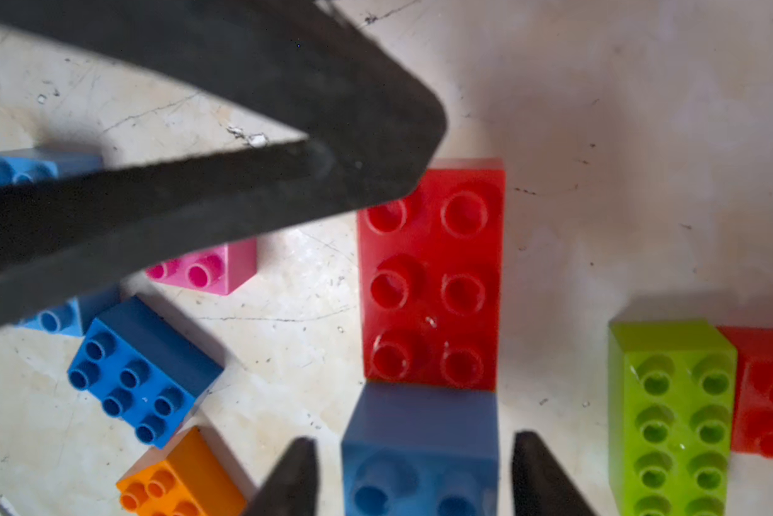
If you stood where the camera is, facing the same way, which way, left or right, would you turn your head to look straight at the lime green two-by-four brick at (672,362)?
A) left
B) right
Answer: B
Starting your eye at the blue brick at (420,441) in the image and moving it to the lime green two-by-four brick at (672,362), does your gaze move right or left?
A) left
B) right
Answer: B
